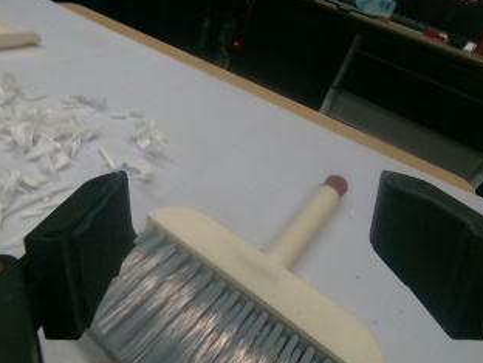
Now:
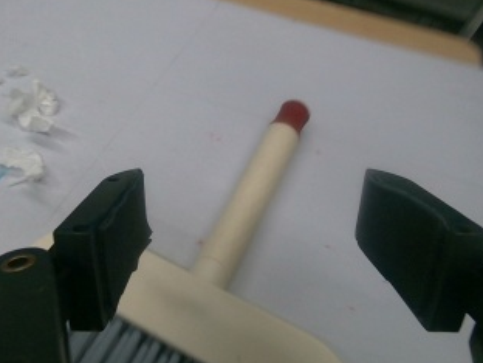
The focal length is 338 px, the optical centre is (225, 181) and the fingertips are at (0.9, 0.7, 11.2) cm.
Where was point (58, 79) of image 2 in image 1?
[163, 126]
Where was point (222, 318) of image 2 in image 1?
[286, 288]
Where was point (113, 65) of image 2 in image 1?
[203, 128]
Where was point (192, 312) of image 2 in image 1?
[266, 277]
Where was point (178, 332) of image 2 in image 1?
[254, 285]
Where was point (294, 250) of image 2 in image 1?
[333, 272]
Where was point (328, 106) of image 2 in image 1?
[360, 190]
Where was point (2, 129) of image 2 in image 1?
[124, 145]
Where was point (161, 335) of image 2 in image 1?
[241, 285]
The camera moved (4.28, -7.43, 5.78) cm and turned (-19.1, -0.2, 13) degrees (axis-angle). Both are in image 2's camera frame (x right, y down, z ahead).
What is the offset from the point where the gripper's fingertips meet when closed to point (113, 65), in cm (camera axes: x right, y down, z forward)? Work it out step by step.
In image 1: (203, 128)
Lens distortion: small
Without the rotation = (203, 128) rotated by (19.1, 0.2, -13) degrees = (175, 10)
Shift in x = 175 - 113 = 62 px
Pixels from centre = 175 - 225 = -50 px
Depth = (focal length * move right - pixels from centre * move ahead) / shift = (338 * 4.28 - (-50) * 5.78) / 62 = (1446.64 - (-289)) / 62 = 1735.64 / 62 = 28.0 cm
Right of the camera = (x - centre x) * depth / focal length = (113 - 225) * 28.0 / 338 = -9.3 cm
Down from the camera = (y - centre y) * depth / focal length = (65 - 181) * 28.0 / 338 = -9.6 cm
Offset = (right, down, depth) - fingertips = (-9.3, -9.6, 28.0) - (0.9, 0.7, 11.2) = (-10.2, -10.3, 16.8) cm
Between the fingers? no
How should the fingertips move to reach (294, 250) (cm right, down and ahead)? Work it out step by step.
In image 1: (333, 272)
Lens distortion: small
Without the rotation = (333, 272) rotated by (19.1, 0.2, -13) degrees = (337, 132)
Shift in y = 132 - 250 = -118 px
Pixels from centre = 132 - 181 = -49 px
Depth = (focal length * move down - pixels from centre * move ahead) / shift = (338 * (-7.43) - (-49) * 5.78) / (-118) = (-2511.34 - (-283.22)) / (-118) = -2228.12 / (-118) = 18.9 cm
Right of the camera = (x - centre x) * depth / focal length = (294 - 225) * 18.9 / 338 = 3.9 cm
Down from the camera = (y - centre y) * depth / focal length = (250 - 181) * 18.9 / 338 = 3.9 cm
Offset = (right, down, depth) - fingertips = (3.9, 3.9, 18.9) - (0.9, 0.7, 11.2) = (3.0, 3.2, 7.7) cm
Between the fingers? no
